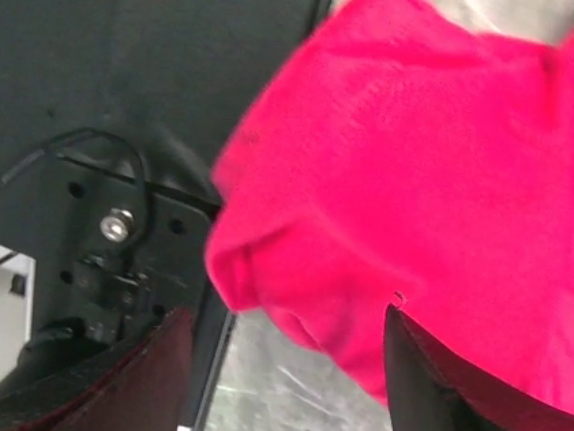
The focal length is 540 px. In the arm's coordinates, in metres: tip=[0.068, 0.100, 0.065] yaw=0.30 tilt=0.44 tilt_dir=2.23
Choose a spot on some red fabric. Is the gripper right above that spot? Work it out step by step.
Red fabric: at (525, 194)
Going straight down, the gripper lands at: (311, 248)
Error right in the image: about 0.070 m
Error up in the image: about 0.023 m
Image right, in the arm's axes = (cos(yaw), sin(yaw)) = (cos(0.30), sin(0.30)) = (0.955, 0.296)
Image up, in the arm's axes = (-sin(yaw), cos(yaw)) = (-0.296, 0.955)
Move = error right * image right + error up * image up = 0.070 * (0.955, 0.296) + 0.023 * (-0.296, 0.955) = (0.060, 0.043) m
New position = tip + move = (0.068, 0.100) + (0.060, 0.043) = (0.128, 0.143) m
Distance to move = sqrt(0.060^2 + 0.043^2) = 0.074 m
Lined up (within 0.02 m)? 0.074 >= 0.02, so no
